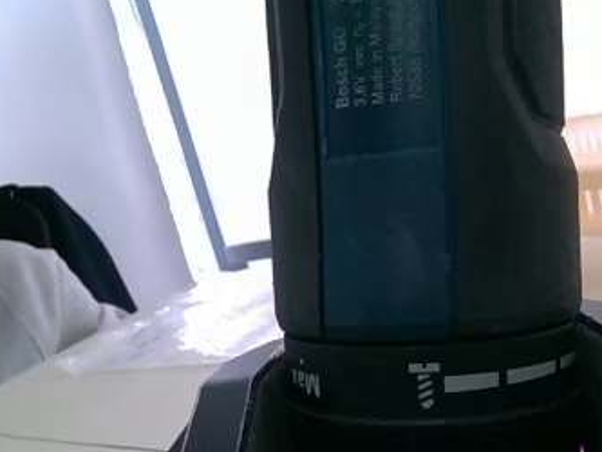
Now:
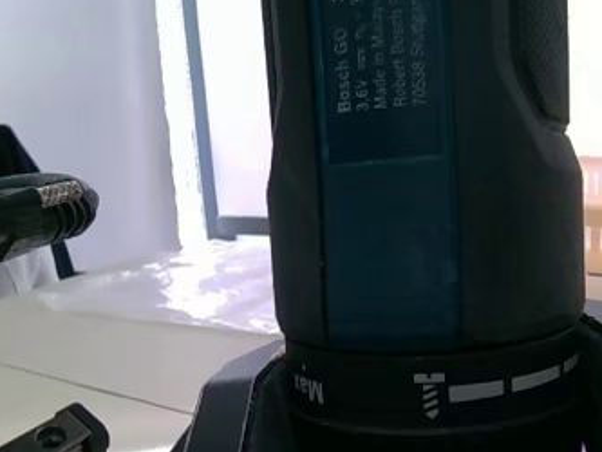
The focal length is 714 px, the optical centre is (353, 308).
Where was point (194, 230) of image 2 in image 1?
[205, 264]
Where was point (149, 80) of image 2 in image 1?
[132, 128]
